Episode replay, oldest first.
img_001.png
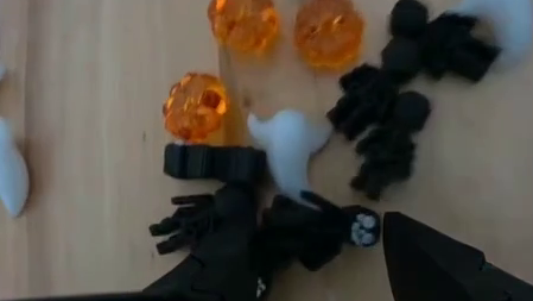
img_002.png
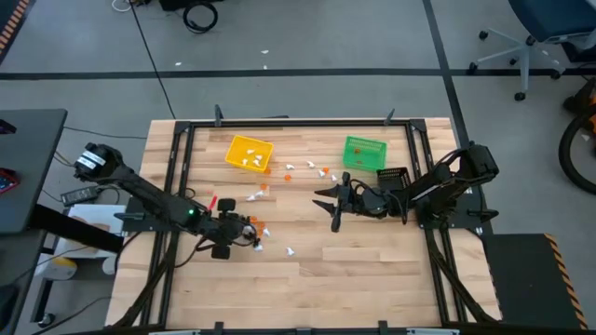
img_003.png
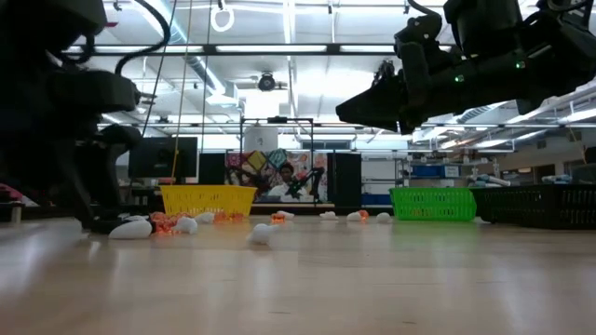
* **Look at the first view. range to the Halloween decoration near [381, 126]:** 116 millimetres.
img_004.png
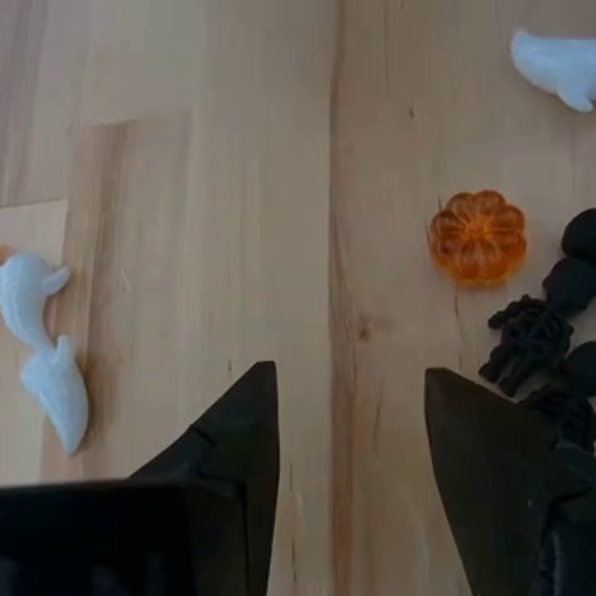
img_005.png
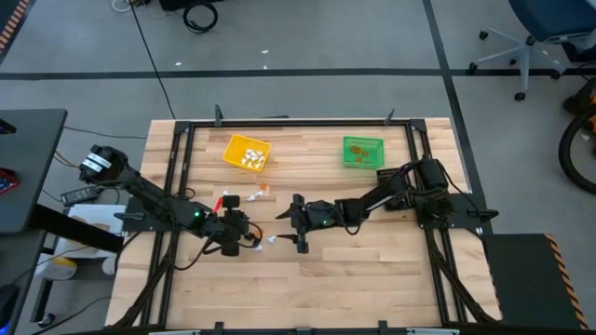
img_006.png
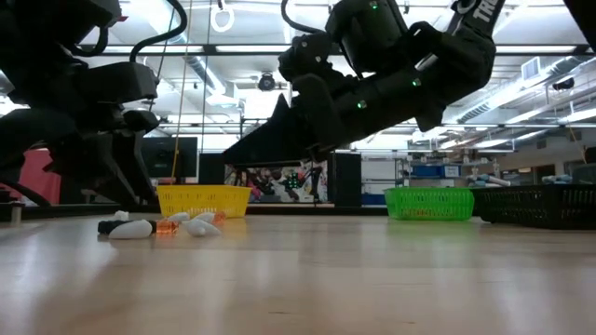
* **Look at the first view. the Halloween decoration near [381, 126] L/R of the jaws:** Right.
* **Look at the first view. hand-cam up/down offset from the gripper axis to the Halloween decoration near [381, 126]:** Up by 27 millimetres.
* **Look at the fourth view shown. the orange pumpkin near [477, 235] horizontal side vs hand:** Right.
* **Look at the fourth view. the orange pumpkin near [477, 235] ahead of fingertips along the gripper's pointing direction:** 30 millimetres.
